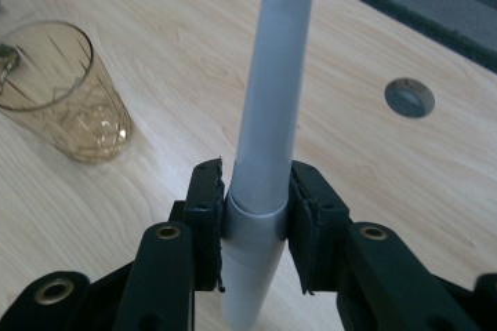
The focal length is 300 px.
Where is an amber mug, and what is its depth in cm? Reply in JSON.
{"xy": [55, 88], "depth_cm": 26.8}
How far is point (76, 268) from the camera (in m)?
0.247
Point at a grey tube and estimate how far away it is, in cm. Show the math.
Location: (265, 138)
Edges: (234, 160), (290, 167)
Span in pixels = sqrt((290 - 234)**2 + (167 - 160)**2) = 56 px
Real span ~ 1.6 cm
Depth = focal length * real span / span in pixels = 300 * 1.6 / 56 = 8.6 cm
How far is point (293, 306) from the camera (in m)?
0.233
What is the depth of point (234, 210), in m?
0.088
